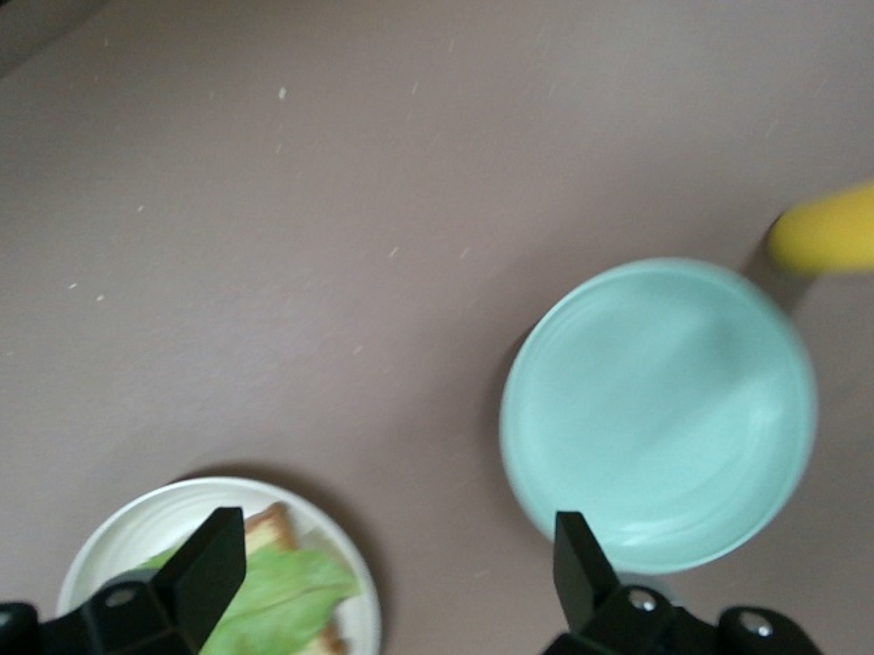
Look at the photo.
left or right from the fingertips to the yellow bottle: right
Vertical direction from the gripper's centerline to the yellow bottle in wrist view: up
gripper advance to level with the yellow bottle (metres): 0.154
